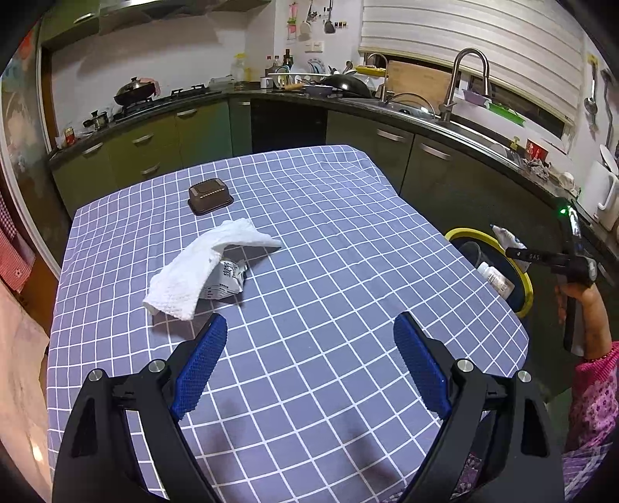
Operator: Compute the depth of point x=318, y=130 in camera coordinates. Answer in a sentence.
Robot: Point x=318, y=130 is at a depth of 0.984 m.
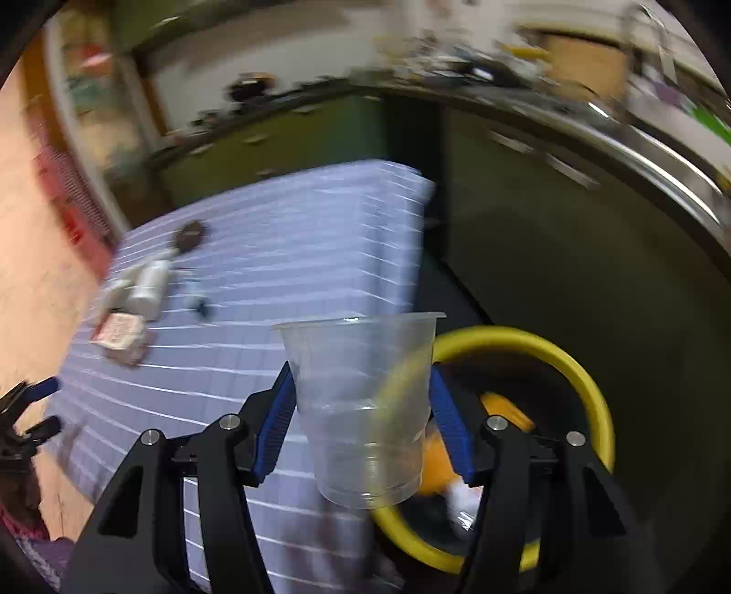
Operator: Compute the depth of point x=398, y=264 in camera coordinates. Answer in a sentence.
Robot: Point x=398, y=264 is at a depth of 0.334 m.
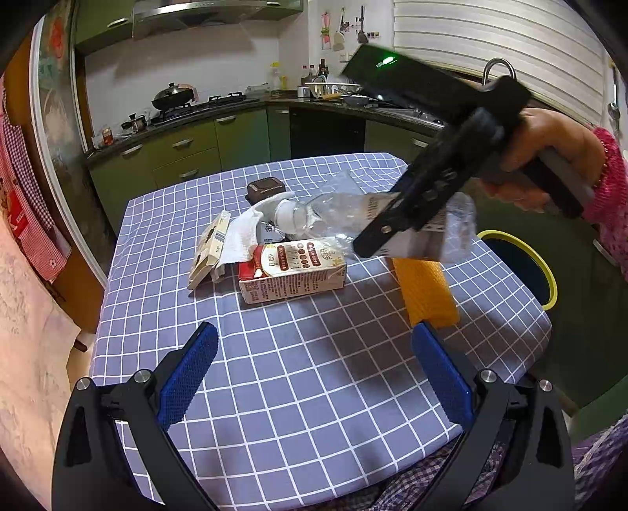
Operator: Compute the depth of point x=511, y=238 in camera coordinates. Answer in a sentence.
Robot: Point x=511, y=238 is at a depth of 0.422 m.
